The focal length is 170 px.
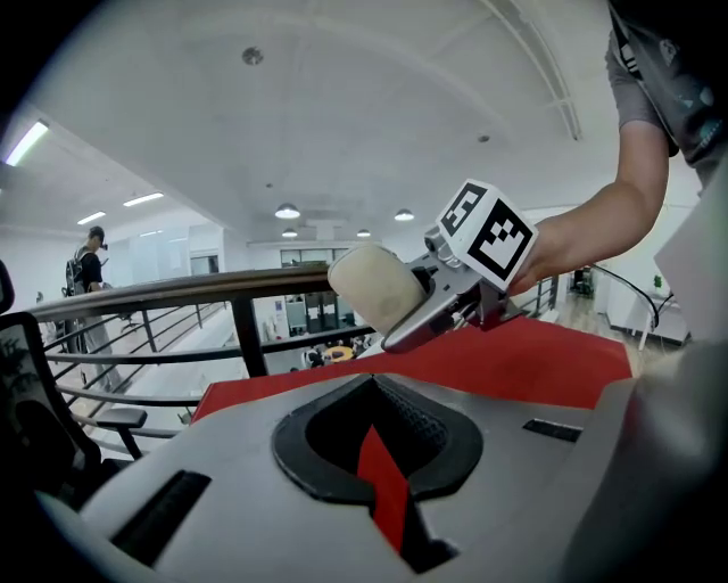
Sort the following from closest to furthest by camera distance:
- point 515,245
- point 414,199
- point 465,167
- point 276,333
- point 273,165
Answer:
point 515,245
point 273,165
point 465,167
point 414,199
point 276,333

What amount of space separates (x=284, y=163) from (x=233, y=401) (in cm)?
451.0

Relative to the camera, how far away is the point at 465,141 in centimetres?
285.3

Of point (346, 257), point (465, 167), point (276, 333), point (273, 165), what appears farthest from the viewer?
point (276, 333)

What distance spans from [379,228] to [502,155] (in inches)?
218.44

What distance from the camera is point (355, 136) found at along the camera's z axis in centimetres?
284.3

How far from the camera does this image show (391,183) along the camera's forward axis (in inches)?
188.45

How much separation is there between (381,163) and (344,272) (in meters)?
4.835

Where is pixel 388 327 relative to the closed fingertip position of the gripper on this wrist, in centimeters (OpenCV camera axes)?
(1.2, -1.1, 7.1)

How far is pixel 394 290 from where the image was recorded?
0.174 meters

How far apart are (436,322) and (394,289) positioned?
53 millimetres

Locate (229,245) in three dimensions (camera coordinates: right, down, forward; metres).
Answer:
(-4.125, -1.242, 4.167)

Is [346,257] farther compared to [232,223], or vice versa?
[232,223]

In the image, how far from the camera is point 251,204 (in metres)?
4.137

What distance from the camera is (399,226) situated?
7.131 m

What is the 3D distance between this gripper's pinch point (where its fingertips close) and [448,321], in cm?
8.6

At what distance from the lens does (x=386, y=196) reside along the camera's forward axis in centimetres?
547.4

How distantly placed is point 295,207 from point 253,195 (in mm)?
1717

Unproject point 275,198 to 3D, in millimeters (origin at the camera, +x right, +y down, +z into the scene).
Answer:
(-2767, -2626, 4389)

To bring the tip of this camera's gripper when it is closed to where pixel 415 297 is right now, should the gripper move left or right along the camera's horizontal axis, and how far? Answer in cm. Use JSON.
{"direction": "right", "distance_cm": 4.1}

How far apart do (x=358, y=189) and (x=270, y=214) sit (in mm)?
3094

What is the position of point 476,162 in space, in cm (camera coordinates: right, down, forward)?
(280.6, -331.5, 352.1)

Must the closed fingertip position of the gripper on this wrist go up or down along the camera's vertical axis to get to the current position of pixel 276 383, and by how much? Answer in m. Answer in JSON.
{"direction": "down", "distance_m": 0.174}

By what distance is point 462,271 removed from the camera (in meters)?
0.149

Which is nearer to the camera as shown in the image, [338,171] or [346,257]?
[346,257]

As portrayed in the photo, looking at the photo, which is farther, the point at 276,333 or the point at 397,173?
the point at 276,333

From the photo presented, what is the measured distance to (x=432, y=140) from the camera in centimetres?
298.2
